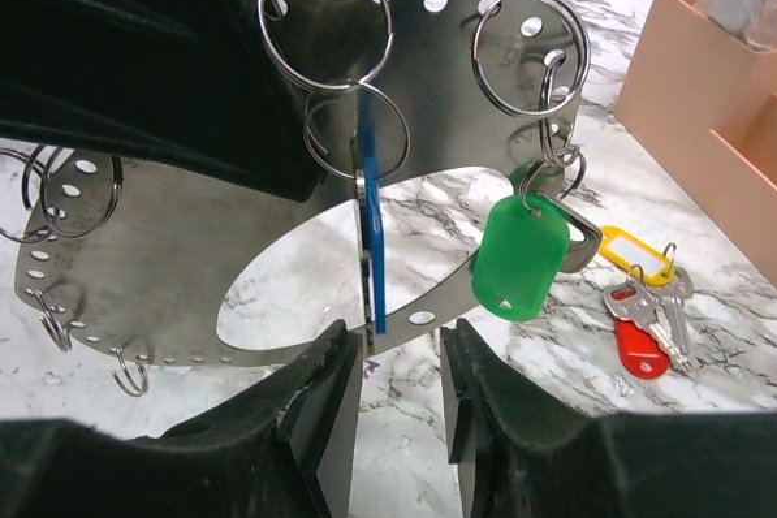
**Question:** What distance separates the green tag from the camera? No need to be exact. Answer in a sentence.
**Answer:** The green tag lies at roughly 0.12 metres from the camera.

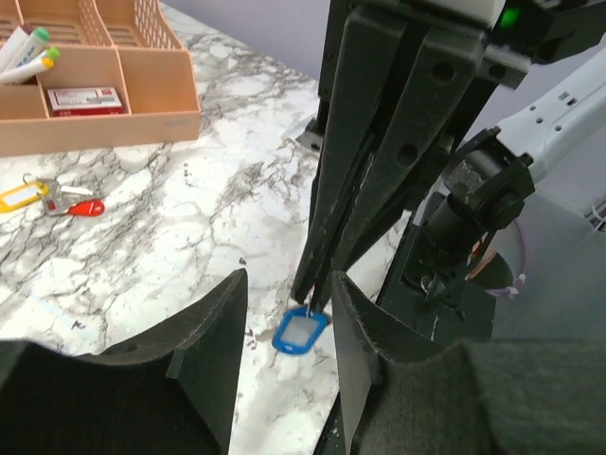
**Question:** What distance separates the blue tag @ <299, 331> from the camera? No need to be exact. Answer in a sentence.
**Answer:** The blue tag @ <299, 331> lies at roughly 0.18 metres from the camera.

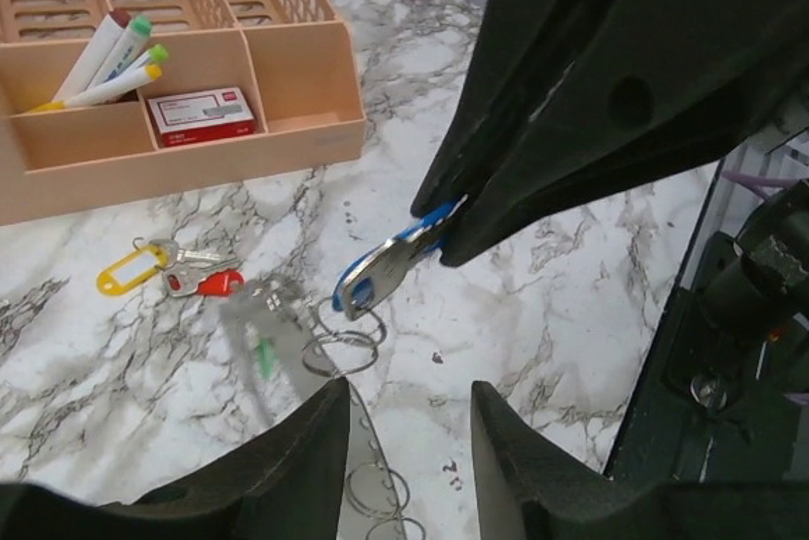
**Question:** What distance separates the yellow tag from the camera? No need to be exact. Answer in a sentence.
**Answer:** The yellow tag lies at roughly 0.38 metres from the camera.

